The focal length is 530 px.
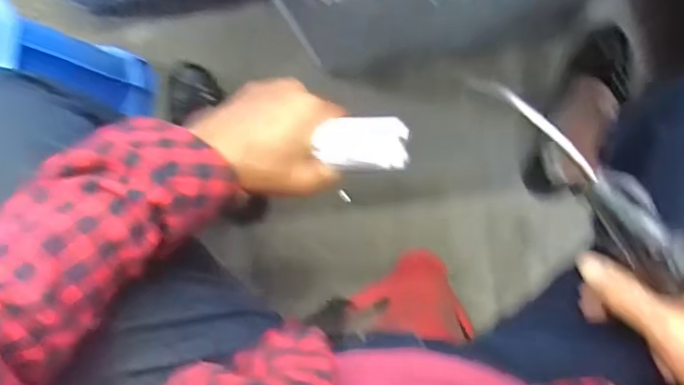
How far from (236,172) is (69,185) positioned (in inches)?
3.82

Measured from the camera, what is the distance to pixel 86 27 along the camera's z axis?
0.809 m

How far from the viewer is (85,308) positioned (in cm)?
29.9

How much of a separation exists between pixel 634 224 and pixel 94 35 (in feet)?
2.660

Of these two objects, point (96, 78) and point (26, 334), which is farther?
point (96, 78)

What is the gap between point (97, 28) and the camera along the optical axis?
0.808 metres

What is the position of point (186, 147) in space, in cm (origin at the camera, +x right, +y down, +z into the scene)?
(-9.8, -2.8, 33.2)

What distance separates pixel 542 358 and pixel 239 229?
509mm

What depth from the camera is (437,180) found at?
0.777 meters

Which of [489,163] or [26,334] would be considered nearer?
[26,334]

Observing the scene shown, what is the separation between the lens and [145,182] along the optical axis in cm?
31.2

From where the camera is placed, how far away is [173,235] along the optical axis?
0.332 m

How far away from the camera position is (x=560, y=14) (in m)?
0.676

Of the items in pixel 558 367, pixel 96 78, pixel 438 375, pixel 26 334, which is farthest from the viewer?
pixel 96 78

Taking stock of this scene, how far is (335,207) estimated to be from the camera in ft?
2.610

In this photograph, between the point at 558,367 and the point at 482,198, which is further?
the point at 482,198

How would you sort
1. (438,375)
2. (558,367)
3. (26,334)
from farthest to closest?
(558,367) → (438,375) → (26,334)

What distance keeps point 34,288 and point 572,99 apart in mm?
711

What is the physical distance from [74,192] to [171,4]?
0.576m

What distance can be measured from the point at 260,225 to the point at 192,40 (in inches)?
12.70

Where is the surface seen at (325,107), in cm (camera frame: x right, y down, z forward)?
(-1.1, -5.8, 36.3)

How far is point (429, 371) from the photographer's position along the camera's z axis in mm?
324

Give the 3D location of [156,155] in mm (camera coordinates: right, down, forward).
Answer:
(-112, -22, 320)
